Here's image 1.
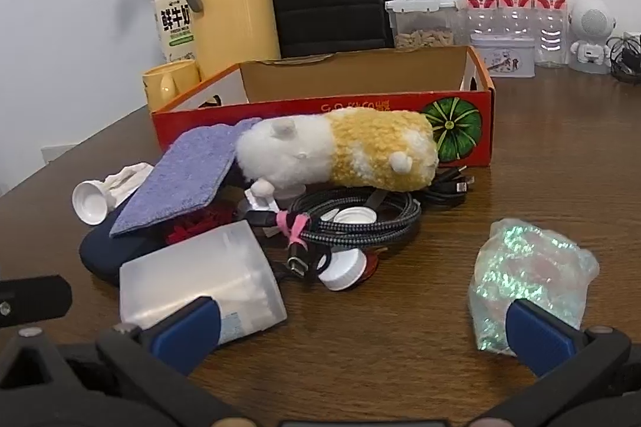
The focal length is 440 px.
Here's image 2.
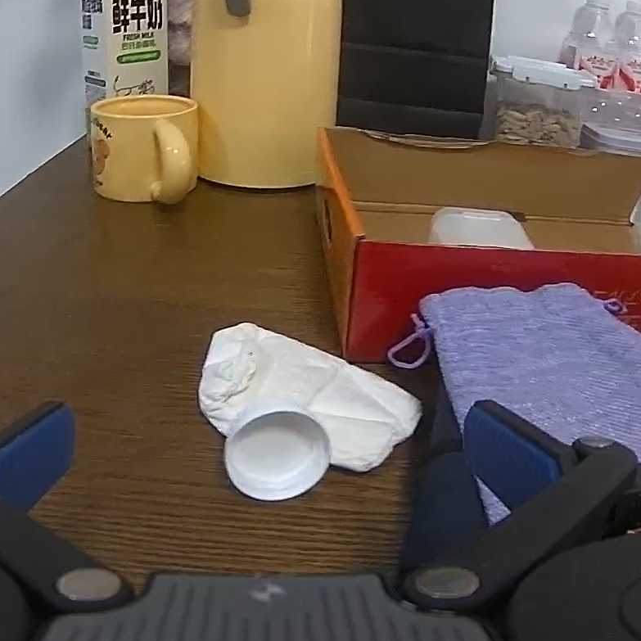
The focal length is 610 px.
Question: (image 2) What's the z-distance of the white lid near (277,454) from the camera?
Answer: Roughly 9.0 inches.

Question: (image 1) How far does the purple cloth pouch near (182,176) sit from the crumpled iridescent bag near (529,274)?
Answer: Approximately 9.9 inches.

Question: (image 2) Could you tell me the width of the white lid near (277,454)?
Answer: 1.6 inches

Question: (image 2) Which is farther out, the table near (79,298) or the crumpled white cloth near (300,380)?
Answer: That would be the table.

